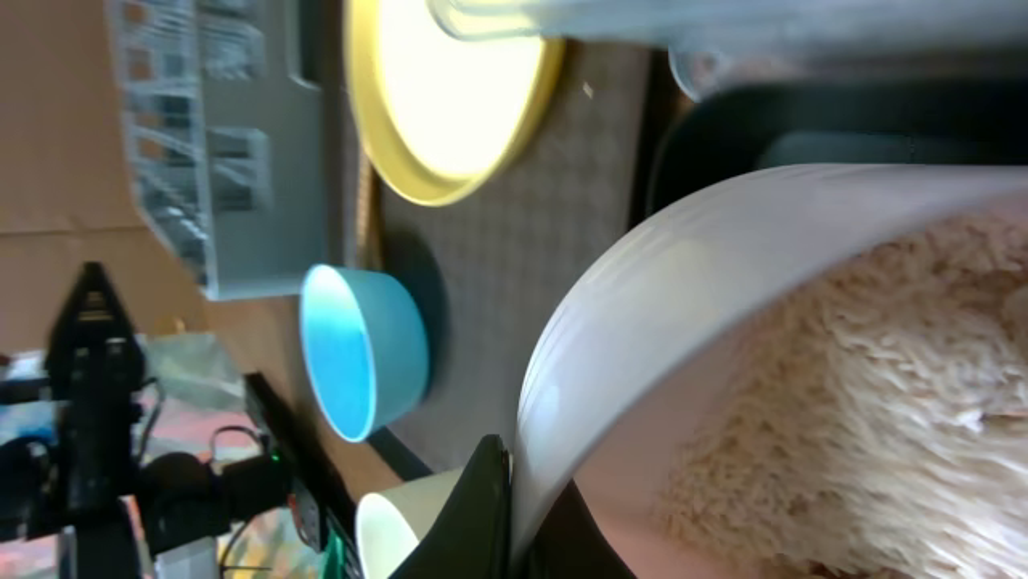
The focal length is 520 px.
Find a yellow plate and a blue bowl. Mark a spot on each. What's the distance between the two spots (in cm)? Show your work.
Yellow plate: pixel (434, 166), depth ≈ 30.8 cm
Blue bowl: pixel (379, 346), depth ≈ 32.1 cm
Gap in the image plane ≈ 11.3 cm
Depth gap = 32.1 - 30.8 = 1.3 cm
Straight-line distance = sqrt(gap in the image plane^2 + depth gap^2) = sqrt(11.3^2 + 1.3^2) = 11.4 cm
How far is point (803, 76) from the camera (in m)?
0.14
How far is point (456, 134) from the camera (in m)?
0.29
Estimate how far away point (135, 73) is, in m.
0.69
